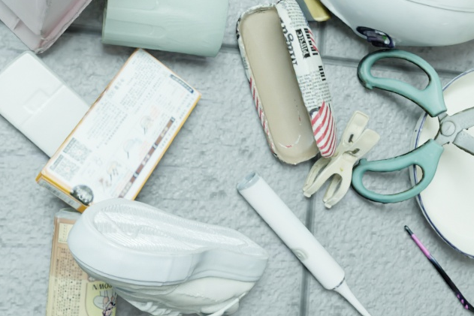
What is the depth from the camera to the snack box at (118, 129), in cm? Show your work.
Edge pixels: (173, 73), (71, 206)
Real size across the line of sight ≈ 14.8 cm
Apparent size = √((173 - 71)² + (206 - 73)²) = 168 px
Focal length ≈ 690 px
Distance = focal length × real size / apparent size = 690 × 14.8 / 168 = 60.8 cm
